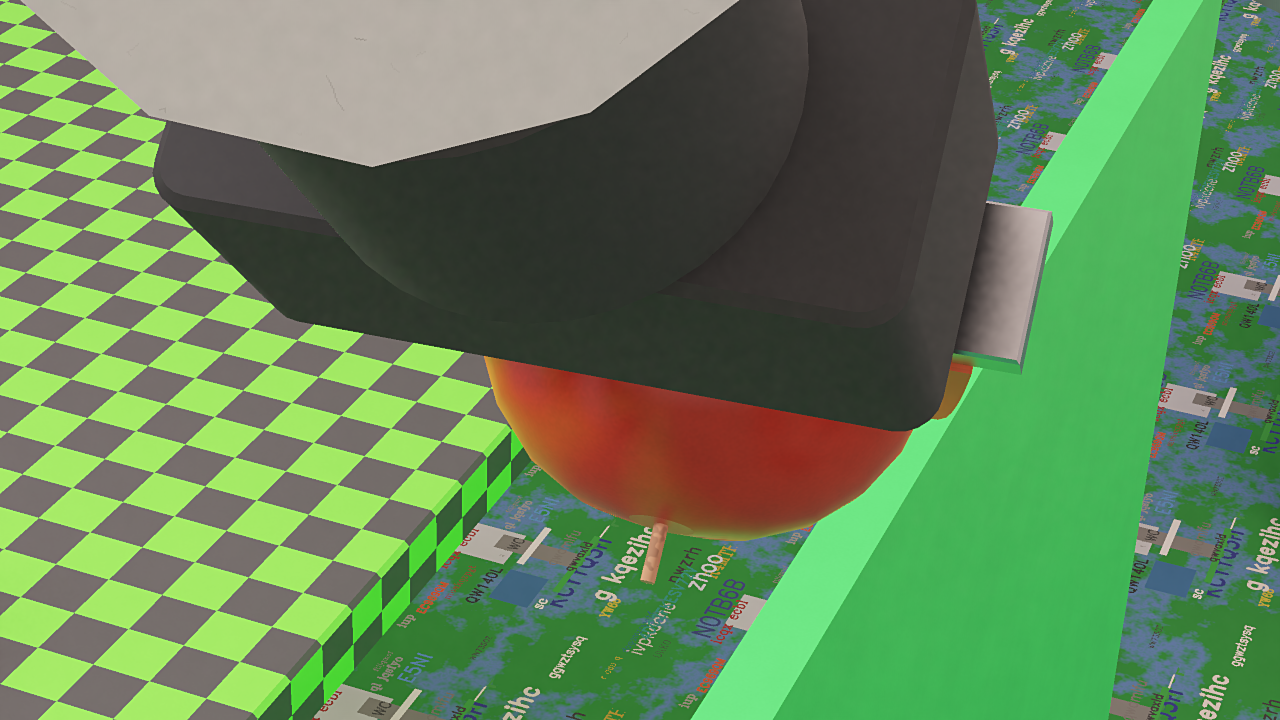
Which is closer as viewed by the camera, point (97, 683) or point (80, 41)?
point (80, 41)

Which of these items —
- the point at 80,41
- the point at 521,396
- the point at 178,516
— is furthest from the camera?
the point at 178,516

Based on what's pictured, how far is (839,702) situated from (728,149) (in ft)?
1.576

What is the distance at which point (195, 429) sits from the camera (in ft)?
3.342

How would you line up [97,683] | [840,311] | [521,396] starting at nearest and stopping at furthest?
[840,311]
[521,396]
[97,683]

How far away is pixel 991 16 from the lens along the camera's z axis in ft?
10.344

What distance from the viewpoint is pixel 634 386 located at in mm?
414

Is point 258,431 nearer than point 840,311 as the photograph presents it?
No

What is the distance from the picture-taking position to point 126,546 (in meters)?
0.948

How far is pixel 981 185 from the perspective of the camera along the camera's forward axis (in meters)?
0.366

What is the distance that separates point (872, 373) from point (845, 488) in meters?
0.096

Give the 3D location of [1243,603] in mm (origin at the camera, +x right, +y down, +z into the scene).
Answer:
(495, 200, 2114)

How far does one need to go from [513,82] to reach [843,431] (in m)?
0.228

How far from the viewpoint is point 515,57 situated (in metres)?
0.200

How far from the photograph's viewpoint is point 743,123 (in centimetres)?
30.4

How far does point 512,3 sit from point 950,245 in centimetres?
15.8

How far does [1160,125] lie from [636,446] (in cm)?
72.6

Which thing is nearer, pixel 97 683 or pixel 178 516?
pixel 97 683

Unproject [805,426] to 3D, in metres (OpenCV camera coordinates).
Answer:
(0.027, 0.011, 0.418)

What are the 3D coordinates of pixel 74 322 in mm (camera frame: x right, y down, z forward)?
(-238, -16, 1087)

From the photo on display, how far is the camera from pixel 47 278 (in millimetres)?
1119

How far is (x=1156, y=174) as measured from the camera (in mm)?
1122

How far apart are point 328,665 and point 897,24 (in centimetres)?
61.9
